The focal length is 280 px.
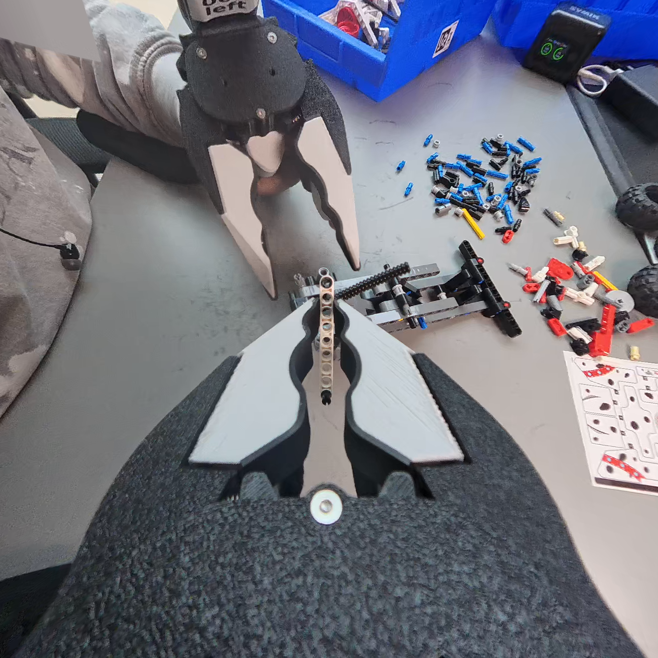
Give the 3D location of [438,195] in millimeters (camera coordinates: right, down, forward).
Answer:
(121, -148, 306)

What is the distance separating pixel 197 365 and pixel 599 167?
511mm

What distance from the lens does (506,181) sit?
0.324 metres

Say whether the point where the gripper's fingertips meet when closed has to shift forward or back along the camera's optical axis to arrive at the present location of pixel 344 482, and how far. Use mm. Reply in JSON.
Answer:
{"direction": "forward", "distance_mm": 47}

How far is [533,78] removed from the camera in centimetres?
40.6

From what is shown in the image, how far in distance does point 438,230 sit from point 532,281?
10.5 cm

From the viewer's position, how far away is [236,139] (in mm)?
188

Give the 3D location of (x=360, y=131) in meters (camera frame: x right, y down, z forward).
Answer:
(0.039, -0.245, 0.342)

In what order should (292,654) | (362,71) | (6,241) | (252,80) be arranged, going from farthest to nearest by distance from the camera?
(362,71) > (6,241) > (252,80) > (292,654)

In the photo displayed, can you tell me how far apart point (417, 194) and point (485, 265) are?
10.9 centimetres

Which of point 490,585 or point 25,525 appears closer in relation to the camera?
point 490,585

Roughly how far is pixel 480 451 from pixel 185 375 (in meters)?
0.217

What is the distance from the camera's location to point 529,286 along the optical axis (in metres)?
0.268

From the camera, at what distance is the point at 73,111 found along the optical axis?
0.648 metres

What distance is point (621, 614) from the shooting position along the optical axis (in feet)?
0.590

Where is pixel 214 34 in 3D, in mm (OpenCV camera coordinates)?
(-67, -173, 162)

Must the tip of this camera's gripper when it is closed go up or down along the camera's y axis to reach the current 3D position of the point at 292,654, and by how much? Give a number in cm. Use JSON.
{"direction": "down", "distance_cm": 5.8}

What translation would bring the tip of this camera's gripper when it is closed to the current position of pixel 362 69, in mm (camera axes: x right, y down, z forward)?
(41, -300, 182)

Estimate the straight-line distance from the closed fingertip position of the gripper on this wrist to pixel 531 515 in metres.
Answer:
0.118

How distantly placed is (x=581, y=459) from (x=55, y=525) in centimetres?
37.7

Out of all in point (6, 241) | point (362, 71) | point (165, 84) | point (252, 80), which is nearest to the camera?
point (252, 80)

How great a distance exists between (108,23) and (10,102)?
0.101 m

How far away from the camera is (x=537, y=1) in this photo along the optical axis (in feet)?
1.250

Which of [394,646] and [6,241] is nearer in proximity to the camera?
[394,646]

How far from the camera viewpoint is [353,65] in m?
0.337

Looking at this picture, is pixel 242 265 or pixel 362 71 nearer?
pixel 242 265

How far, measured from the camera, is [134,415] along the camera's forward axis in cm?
20.8
